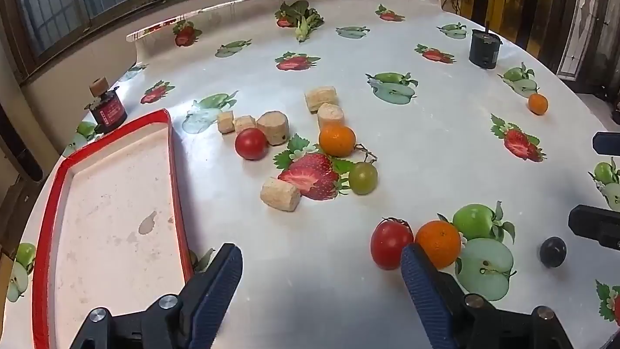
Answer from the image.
To bring the camera into contact with one of the red tomato at (393,234) or the small red bottle at (107,110), which needs more travel? Answer: the small red bottle
Of the red tomato at (393,234) or the small red bottle at (107,110), which one would someone be wrong to call the one on the right in this photo? Answer: the small red bottle
Reading the picture like a line of English text, which of the small red bottle at (107,110) or the red tomato at (393,234) would you reach last? Answer: the red tomato
If you crop this photo from the top edge downward, is the red tomato at (393,234) the last of the two to be cut away, compared with the small orange at (338,139)? Answer: yes
